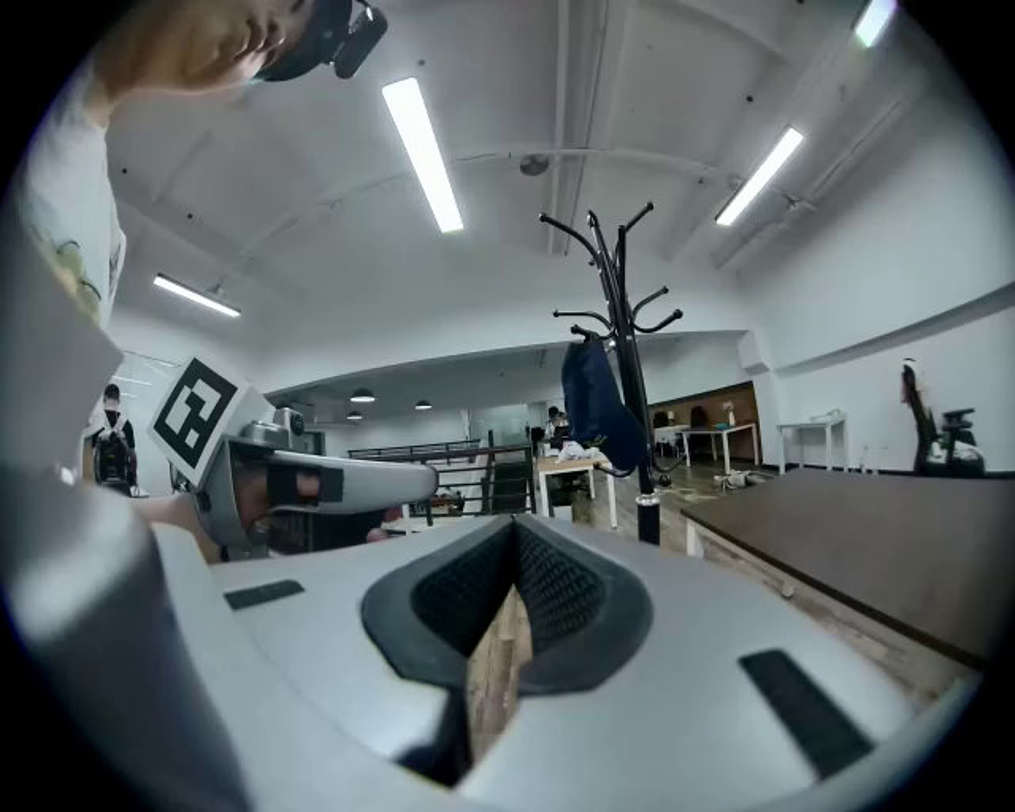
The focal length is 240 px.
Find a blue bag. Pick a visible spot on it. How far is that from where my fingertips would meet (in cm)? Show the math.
Where the fingertips would meet: pixel (498, 513), depth ≈ 10.7 cm
Blue bag: pixel (603, 403), depth ≈ 44.7 cm
Forward = object depth − fingertip depth = 44.7 − 10.7 = 34.0 cm
Right of the fingertips ≈ 18.2 cm
Down from the fingertips ≈ -4.8 cm
Distance = √(forward² + right² + down²) = √(34.0² + 18.2² + (-4.8)²) = 38.9 cm
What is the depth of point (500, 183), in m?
1.906
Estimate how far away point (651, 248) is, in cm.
275.6
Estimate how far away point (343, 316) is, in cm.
305.7
